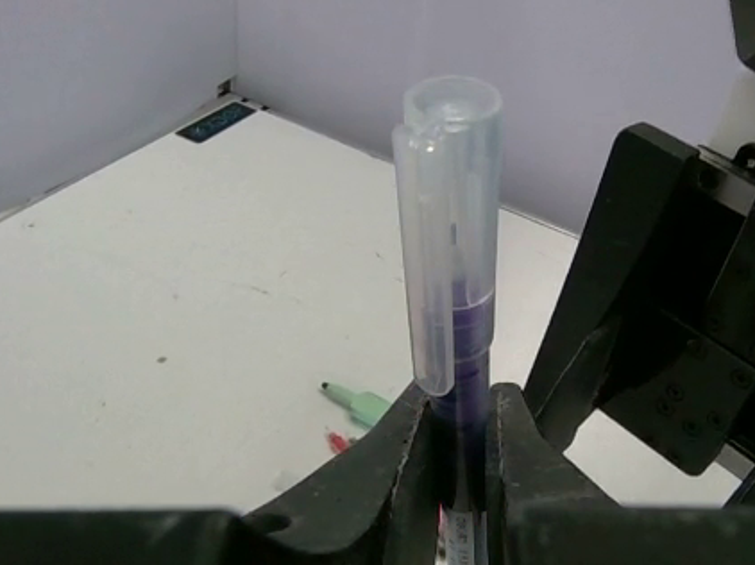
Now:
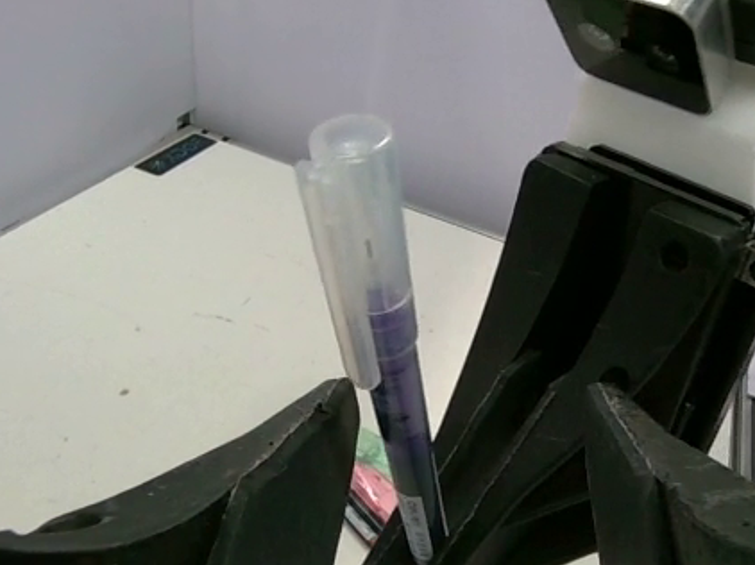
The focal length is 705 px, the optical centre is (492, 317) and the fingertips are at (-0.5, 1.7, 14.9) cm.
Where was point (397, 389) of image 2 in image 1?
[465, 395]
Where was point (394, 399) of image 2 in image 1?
[460, 406]
